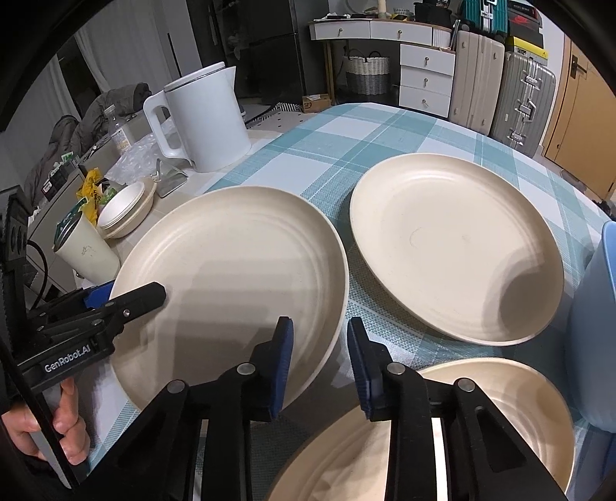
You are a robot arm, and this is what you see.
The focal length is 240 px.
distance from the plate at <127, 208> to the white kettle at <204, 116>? approx. 0.253 metres
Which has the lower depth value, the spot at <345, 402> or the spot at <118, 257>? the spot at <345, 402>
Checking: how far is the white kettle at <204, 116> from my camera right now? approx. 0.381 metres
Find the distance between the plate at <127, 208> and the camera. approx. 0.361 metres
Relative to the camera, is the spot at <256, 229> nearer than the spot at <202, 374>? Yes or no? no
